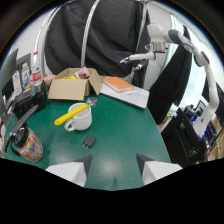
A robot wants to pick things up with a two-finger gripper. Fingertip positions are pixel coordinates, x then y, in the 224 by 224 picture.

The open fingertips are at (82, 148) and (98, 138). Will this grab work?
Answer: Yes

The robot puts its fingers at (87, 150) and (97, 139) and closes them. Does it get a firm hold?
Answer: Yes

